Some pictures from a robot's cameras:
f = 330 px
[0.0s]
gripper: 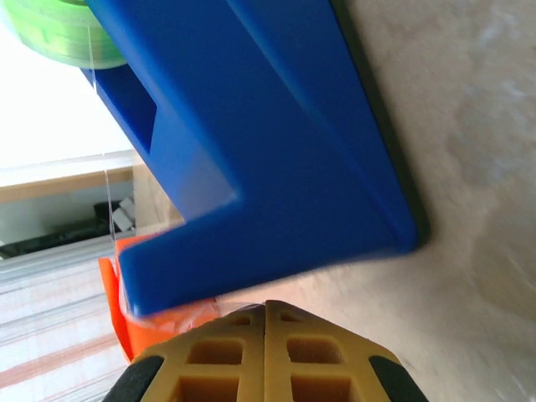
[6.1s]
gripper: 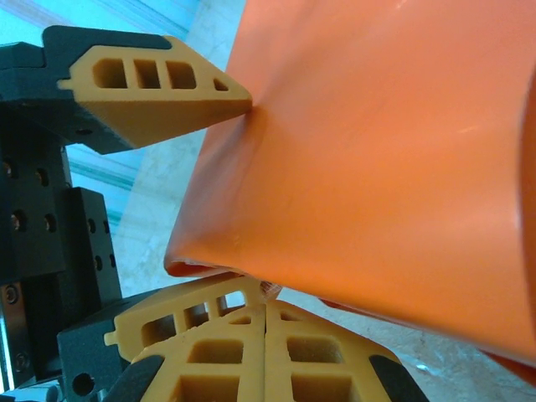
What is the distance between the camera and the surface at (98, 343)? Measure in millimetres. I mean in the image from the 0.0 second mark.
Approx. 805 millimetres
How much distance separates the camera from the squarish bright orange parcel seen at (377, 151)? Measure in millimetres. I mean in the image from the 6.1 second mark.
Approx. 61 millimetres
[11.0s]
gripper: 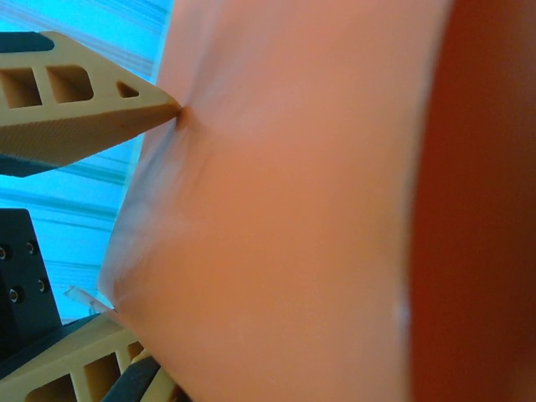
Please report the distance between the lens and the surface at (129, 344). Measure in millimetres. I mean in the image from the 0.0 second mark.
Approx. 265 millimetres
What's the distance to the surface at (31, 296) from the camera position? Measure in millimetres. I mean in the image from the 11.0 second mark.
Approx. 124 millimetres
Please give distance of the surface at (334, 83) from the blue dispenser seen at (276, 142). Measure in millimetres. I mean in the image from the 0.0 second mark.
Approx. 21 millimetres
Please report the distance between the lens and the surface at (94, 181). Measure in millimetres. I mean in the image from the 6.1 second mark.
Approx. 626 millimetres
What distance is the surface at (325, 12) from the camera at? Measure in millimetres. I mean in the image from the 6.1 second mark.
Approx. 108 millimetres
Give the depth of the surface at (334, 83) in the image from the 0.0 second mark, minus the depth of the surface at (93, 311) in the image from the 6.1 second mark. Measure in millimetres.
-49 millimetres
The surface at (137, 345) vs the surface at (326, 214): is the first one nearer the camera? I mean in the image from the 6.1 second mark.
No
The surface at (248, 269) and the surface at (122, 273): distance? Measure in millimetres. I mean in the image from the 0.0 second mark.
Approx. 23 millimetres
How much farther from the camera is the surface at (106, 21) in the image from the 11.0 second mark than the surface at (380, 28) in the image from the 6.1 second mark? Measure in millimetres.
516 millimetres
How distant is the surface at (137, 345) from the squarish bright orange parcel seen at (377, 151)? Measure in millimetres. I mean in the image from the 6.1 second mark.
Approx. 85 millimetres
